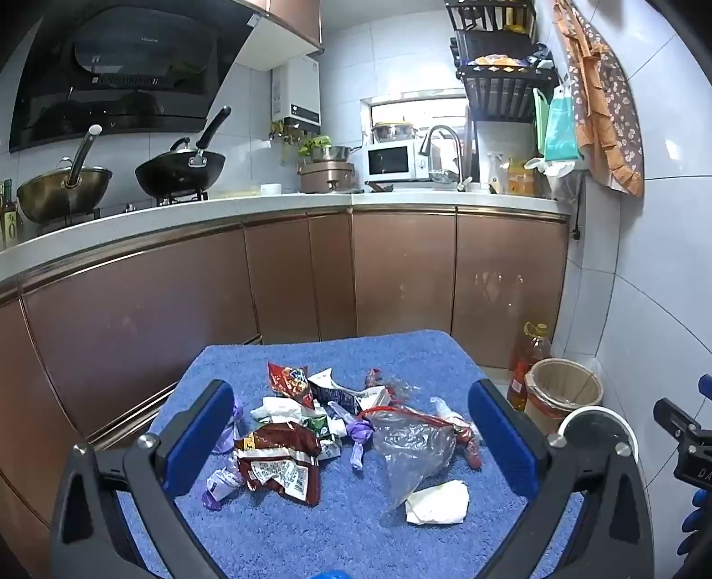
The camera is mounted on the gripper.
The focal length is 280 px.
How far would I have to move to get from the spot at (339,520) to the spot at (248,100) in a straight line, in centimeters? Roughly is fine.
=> Around 172 cm.
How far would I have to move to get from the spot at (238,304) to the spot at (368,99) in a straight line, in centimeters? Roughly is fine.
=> Around 158 cm.
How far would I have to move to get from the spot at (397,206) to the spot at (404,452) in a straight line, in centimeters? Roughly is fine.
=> Around 96 cm.
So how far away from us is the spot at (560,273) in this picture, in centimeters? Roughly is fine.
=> Around 87 cm.
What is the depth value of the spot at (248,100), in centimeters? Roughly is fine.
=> Around 120 cm.
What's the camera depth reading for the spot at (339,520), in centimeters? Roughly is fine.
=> Around 23 cm.
